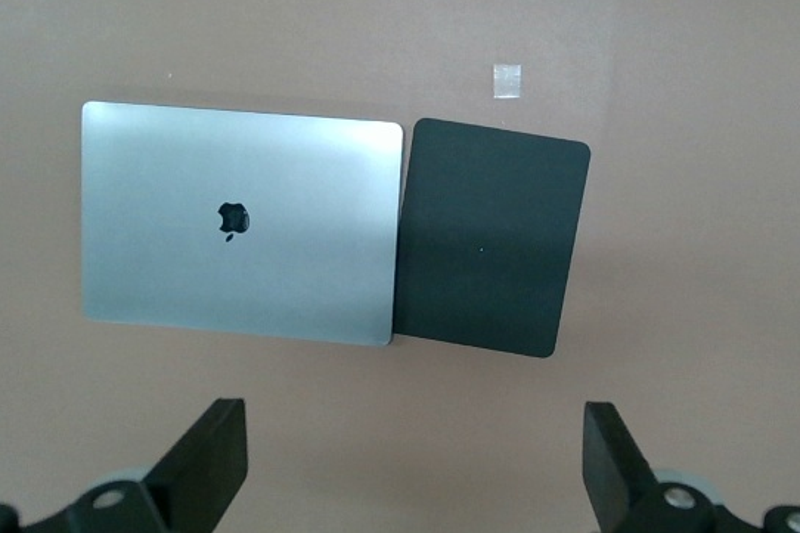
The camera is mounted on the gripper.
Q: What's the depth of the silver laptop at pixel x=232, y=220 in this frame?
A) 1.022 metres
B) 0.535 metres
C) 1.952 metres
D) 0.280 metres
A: B) 0.535 metres
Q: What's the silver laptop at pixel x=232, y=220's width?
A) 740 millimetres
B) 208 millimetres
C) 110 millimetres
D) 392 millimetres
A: B) 208 millimetres
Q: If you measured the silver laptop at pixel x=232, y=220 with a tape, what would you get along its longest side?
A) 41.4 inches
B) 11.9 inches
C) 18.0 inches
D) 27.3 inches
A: B) 11.9 inches
